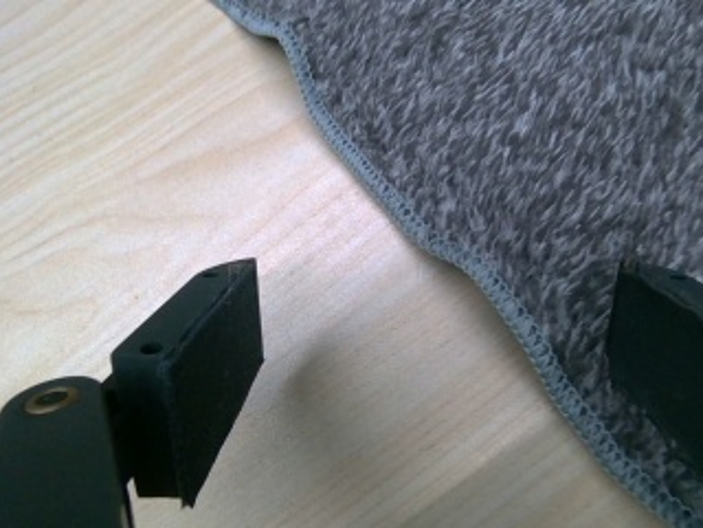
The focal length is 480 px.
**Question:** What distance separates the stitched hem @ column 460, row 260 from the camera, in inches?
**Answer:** About 4.3 inches

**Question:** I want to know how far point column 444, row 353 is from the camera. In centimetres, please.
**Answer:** About 10.8 centimetres

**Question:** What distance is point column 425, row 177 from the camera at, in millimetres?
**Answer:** About 122 millimetres

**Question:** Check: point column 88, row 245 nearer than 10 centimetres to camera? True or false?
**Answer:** False

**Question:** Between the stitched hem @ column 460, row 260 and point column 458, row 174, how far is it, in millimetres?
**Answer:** About 24 millimetres

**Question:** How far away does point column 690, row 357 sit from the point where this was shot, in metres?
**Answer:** About 0.066 metres

